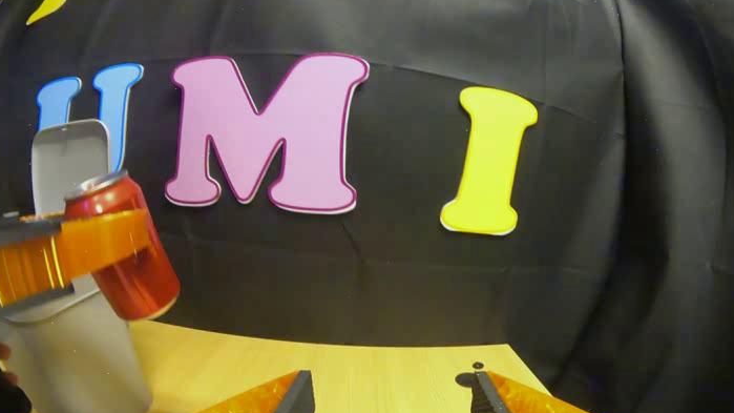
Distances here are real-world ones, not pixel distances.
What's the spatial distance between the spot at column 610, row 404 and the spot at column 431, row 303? 54.5 cm.
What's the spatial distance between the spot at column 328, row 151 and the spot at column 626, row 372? 81.5 cm.
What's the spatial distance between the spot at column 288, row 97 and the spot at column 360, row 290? 41.0 cm.
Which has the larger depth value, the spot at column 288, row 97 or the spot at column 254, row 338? The spot at column 254, row 338.
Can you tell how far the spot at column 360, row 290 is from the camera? 60.8 cm.
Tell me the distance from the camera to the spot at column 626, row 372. 48.7 cm.
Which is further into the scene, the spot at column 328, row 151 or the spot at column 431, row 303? The spot at column 431, row 303.
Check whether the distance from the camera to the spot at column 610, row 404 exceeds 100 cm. No.
